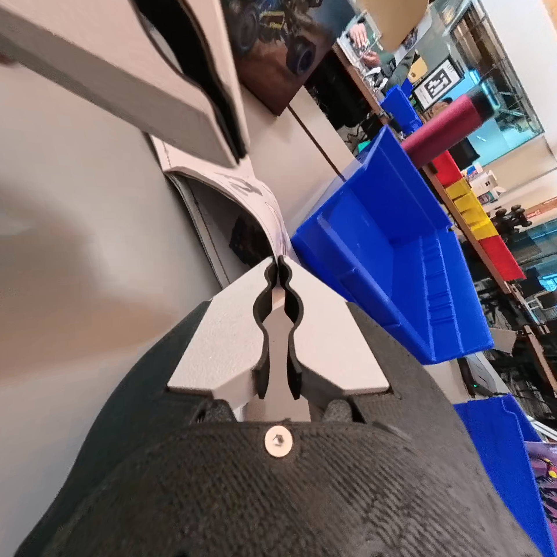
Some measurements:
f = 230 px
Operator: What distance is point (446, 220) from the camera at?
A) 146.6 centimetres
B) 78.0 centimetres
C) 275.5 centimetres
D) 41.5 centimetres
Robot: D)
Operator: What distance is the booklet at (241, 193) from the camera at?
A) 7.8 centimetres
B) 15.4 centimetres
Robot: B)
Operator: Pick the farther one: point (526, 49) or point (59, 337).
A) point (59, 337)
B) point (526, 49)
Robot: B)
